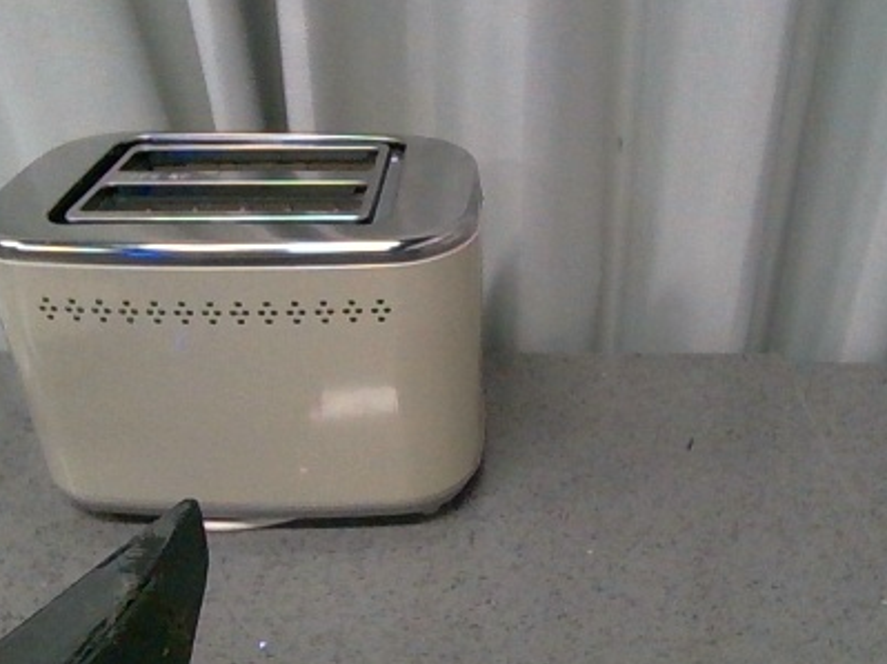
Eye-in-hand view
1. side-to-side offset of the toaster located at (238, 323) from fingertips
left by 12.3 cm
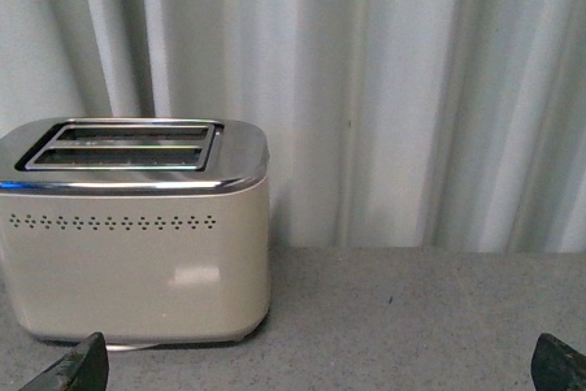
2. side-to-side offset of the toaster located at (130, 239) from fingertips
left by 12.0 cm
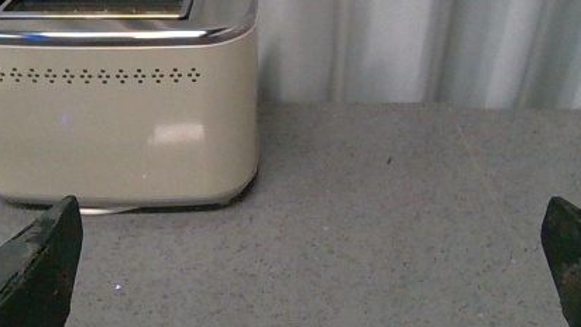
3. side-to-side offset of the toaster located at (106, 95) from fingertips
left by 12.1 cm
